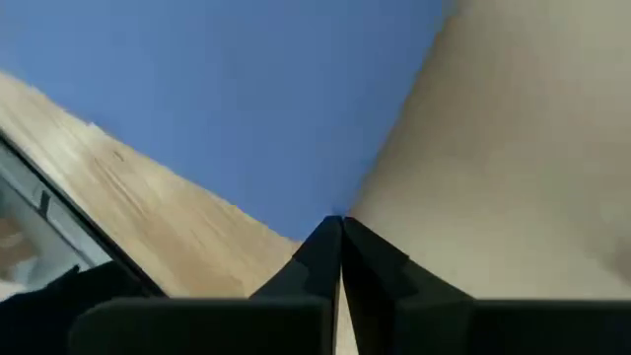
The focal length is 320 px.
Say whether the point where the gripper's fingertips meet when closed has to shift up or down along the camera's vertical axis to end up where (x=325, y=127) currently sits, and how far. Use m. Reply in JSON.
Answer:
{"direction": "up", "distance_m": 0.038}

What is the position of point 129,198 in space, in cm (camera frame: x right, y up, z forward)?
(-11.2, -1.2, 19.4)

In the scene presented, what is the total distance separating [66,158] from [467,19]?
0.780ft

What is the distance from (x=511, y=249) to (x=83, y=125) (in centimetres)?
22.6

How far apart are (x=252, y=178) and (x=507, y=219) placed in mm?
104

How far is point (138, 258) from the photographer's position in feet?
0.690

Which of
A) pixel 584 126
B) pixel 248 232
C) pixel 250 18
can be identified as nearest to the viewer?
pixel 584 126

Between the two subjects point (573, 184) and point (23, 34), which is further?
point (23, 34)

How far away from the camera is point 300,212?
0.473 ft

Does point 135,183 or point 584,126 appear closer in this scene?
point 584,126

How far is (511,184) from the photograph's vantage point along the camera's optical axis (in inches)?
4.16

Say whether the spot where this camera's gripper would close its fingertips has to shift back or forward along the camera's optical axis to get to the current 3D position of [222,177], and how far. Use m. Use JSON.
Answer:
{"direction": "forward", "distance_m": 0.047}

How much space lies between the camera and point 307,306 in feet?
0.112

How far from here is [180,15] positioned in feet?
0.447

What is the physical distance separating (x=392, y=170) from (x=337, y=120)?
0.028 metres

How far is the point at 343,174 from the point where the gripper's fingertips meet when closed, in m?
0.029

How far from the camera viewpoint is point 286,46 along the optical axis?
0.122 m

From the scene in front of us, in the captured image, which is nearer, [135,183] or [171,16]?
[171,16]

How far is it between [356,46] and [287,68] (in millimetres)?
28

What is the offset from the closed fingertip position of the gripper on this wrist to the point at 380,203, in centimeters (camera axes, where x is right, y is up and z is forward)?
(1.5, 0.8, 1.8)

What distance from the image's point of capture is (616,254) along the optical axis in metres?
0.100

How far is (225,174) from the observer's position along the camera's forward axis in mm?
155

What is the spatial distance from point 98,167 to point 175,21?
11.2 cm

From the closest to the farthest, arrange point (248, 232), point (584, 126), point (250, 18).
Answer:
point (584, 126) < point (250, 18) < point (248, 232)

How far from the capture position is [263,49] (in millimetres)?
126

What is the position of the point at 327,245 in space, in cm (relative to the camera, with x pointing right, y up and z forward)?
(0.3, -1.6, 7.9)

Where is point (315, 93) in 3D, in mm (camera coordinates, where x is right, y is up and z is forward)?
(0, 33, 123)
